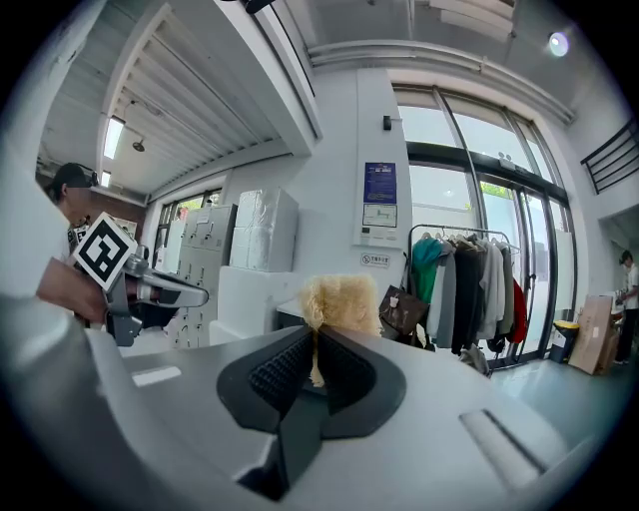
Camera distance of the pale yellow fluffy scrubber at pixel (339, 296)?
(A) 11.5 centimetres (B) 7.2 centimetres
A

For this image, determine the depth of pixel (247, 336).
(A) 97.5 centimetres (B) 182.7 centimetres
A

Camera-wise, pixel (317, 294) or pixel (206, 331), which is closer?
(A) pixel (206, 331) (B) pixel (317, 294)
B

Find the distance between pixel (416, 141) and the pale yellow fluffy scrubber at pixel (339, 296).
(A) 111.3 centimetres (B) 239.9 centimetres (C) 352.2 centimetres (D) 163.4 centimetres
B

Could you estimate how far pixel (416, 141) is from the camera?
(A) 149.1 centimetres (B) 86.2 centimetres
A

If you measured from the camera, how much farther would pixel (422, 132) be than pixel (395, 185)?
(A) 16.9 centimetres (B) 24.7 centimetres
B

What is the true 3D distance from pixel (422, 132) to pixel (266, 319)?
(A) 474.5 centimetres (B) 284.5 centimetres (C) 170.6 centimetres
B

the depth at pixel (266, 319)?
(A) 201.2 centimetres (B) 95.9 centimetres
B

